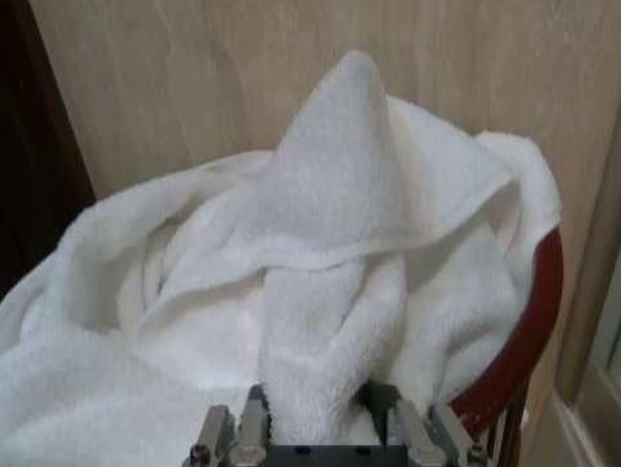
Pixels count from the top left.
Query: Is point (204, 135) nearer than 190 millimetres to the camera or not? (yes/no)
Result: No
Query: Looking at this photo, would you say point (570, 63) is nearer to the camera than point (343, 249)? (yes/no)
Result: No
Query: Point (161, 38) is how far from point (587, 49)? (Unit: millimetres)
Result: 362 millimetres
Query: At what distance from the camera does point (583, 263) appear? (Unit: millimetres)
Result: 430 millimetres
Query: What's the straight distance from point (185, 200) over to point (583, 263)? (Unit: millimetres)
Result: 399 millimetres
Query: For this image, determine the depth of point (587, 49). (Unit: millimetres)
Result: 357 millimetres
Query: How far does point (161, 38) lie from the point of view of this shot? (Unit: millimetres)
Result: 356 millimetres
